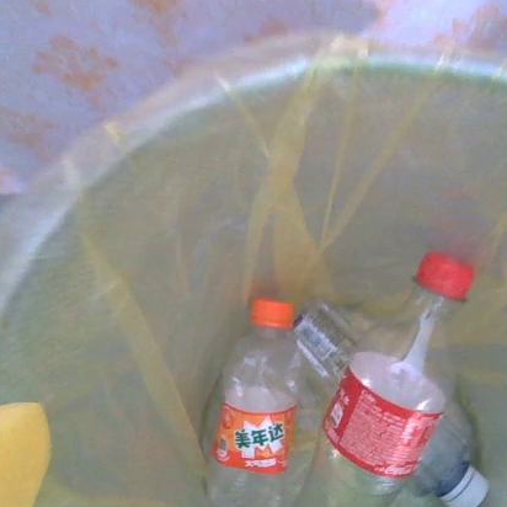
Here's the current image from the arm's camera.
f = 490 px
Relative to the gripper's fingertips, the orange-labelled bottle at (256, 432) is positioned two centimetres to the left, eighteen centimetres down and sixteen centimetres forward.
Along the camera's viewing axis, the loose liner at (138, 259) is twenty centimetres out.
To be in line with the red-labelled bottle at (389, 411), the fingertips should slide six centimetres to the right.
Taken left-right from the claw, the loose liner at (138, 259) is located six centimetres to the left.
